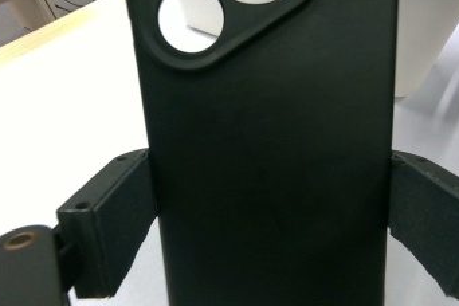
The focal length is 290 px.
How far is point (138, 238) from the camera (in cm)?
8.0
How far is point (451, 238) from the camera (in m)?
0.064
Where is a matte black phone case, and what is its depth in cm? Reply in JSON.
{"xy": [269, 106], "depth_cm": 8.1}
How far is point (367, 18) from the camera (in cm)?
7.6
